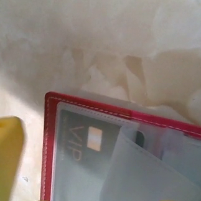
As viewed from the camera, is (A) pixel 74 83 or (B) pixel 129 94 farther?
(A) pixel 74 83

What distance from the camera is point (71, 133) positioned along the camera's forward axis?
14.0cm

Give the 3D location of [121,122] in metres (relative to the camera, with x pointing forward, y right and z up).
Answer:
(0.117, 0.010, -0.011)

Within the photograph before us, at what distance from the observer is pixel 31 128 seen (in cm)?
16.9

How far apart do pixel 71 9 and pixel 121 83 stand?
52 mm

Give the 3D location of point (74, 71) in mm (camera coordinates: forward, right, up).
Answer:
(138, -14, 16)

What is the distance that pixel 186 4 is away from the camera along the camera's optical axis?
0.097 meters

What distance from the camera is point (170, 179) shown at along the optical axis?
0.324 ft

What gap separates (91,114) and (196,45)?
6.1cm

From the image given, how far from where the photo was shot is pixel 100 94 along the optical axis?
0.127 meters

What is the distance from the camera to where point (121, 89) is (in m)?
0.119

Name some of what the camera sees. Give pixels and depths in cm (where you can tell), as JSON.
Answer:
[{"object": "pale square chip", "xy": [94, 138], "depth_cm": 12.9}, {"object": "clear plastic sleeve", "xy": [139, 180]}]

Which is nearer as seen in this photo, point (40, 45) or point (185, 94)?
point (185, 94)

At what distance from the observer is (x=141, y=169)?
0.345 feet

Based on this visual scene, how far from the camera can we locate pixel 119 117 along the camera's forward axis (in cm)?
11.9

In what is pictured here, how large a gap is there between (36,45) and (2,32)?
4.3cm
